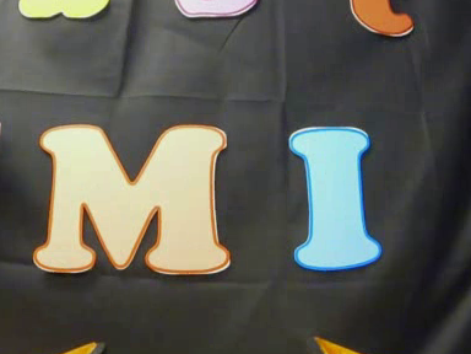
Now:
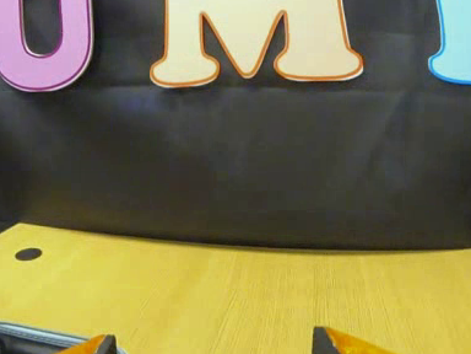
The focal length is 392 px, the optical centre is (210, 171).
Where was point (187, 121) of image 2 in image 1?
[66, 301]
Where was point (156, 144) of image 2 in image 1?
[37, 317]
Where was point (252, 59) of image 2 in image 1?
[125, 252]
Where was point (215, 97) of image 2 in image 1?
[91, 283]
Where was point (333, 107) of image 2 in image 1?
[200, 297]
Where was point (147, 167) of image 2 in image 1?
[30, 336]
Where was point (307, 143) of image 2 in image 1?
[173, 327]
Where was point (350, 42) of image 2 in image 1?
[219, 237]
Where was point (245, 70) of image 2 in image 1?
[119, 262]
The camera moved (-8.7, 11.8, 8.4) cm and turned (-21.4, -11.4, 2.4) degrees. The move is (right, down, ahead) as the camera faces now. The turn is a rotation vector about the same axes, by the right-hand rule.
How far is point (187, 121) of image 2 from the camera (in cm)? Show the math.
Match in image 1: (66, 301)
Lens distortion: too large to triangulate
Depth ≈ 70.8 cm
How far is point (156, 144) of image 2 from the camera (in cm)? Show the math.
Match in image 1: (37, 317)
Lens distortion: too large to triangulate
Depth ≈ 73.4 cm
